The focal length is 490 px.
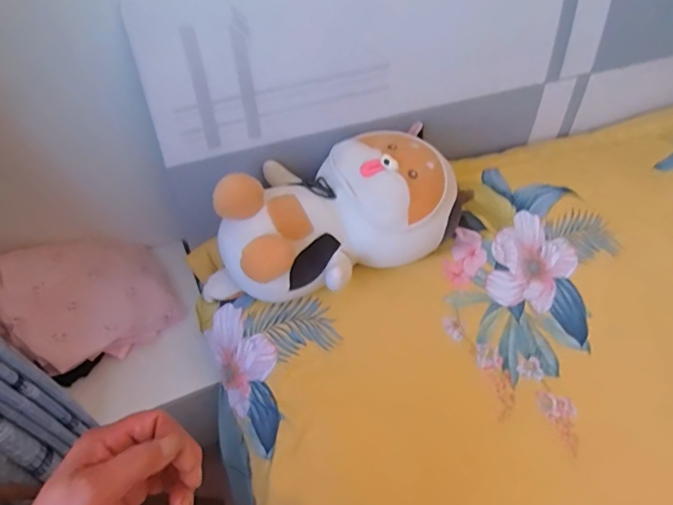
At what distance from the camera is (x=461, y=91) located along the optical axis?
3.372 feet

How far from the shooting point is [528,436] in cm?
82.5

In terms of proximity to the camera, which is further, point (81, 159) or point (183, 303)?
point (183, 303)

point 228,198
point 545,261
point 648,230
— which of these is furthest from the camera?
point 648,230

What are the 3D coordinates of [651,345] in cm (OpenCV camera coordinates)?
(59.5, 17.5, 92.4)

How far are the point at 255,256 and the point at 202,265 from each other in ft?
0.99

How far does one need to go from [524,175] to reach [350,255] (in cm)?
50.9

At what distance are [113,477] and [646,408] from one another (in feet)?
2.87

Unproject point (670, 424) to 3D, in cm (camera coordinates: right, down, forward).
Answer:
(56.6, 29.1, 82.8)

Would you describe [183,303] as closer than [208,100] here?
No

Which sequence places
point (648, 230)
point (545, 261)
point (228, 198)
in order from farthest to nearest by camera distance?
point (648, 230) > point (545, 261) > point (228, 198)

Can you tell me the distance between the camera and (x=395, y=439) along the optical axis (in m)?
0.82

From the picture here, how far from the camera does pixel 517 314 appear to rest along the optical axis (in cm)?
92.6

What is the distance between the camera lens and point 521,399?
0.86 m

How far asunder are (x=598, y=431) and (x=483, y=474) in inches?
8.42

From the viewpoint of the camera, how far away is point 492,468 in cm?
79.7

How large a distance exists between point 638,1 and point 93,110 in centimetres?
129.5

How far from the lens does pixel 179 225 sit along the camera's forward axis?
1.10 meters

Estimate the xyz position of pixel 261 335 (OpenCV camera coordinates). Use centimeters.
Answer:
(-13.2, 14.7, 86.5)

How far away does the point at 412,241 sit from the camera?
2.752 feet

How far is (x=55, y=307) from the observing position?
906 mm

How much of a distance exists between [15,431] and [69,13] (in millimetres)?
605
